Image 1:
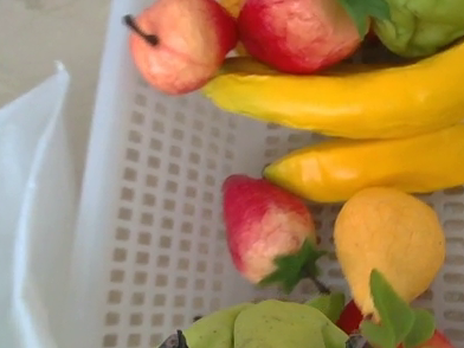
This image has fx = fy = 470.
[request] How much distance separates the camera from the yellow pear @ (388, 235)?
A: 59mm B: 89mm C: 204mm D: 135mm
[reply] C
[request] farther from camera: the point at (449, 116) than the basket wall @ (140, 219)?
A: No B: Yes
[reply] A
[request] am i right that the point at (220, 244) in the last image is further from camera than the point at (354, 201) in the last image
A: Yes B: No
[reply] A
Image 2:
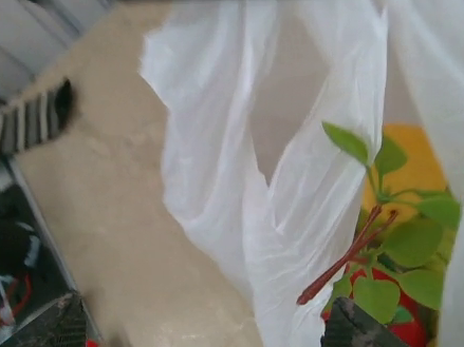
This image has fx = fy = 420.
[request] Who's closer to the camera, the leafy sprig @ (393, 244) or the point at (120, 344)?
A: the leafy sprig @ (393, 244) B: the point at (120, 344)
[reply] A
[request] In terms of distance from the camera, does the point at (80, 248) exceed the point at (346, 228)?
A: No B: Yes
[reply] B
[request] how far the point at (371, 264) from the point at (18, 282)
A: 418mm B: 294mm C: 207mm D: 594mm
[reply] A
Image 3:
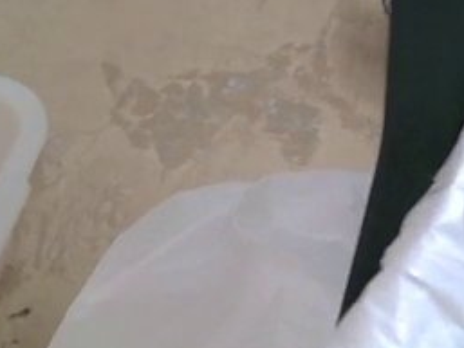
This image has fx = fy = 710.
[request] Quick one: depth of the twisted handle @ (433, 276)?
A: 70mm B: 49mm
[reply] A
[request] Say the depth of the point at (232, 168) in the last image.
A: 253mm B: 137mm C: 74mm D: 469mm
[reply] D
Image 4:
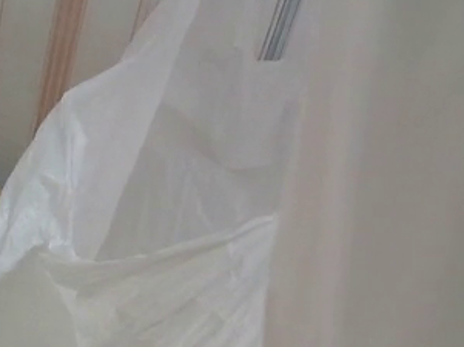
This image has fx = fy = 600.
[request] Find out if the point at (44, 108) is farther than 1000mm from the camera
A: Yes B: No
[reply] B
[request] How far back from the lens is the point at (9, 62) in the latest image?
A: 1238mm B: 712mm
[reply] B
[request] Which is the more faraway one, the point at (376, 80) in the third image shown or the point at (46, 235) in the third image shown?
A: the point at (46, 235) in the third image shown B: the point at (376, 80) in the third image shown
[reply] B
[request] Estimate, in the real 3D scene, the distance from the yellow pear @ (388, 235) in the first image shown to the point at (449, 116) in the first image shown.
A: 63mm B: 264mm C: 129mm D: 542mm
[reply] A
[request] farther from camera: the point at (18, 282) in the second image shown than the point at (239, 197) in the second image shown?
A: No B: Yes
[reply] B
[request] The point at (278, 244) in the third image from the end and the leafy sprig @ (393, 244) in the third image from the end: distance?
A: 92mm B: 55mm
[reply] B
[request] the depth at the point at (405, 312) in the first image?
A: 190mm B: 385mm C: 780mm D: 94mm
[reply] A
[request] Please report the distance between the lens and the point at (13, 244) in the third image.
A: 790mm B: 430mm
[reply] B
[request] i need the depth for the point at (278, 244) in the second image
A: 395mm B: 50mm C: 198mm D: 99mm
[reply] C
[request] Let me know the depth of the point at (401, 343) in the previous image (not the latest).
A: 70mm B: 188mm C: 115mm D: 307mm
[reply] A
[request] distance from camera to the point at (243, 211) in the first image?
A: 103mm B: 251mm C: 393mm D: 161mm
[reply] B
